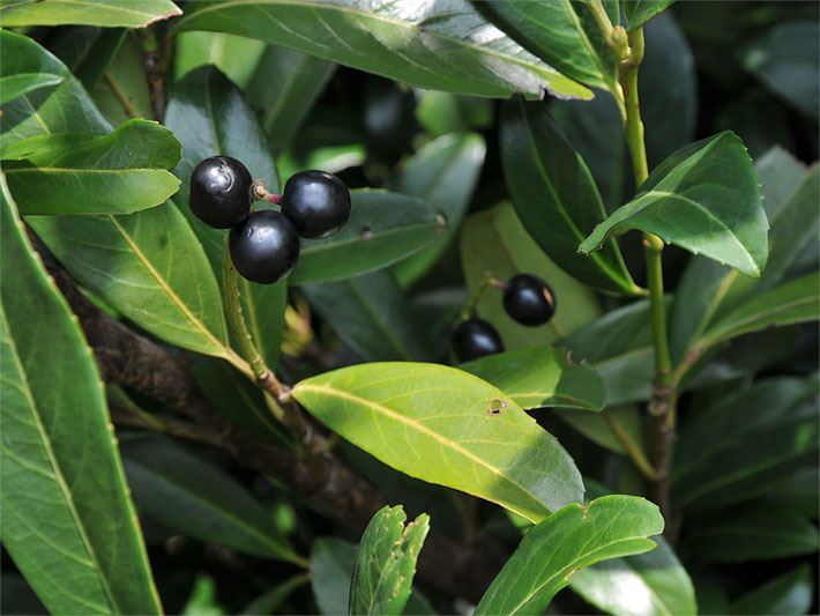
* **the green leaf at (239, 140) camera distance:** 24.0 cm
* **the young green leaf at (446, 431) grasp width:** 1.5 cm
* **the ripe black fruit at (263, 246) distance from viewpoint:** 20.7 cm
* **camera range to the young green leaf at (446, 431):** 21.5 cm
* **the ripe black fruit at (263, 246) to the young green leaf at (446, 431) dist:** 3.5 cm
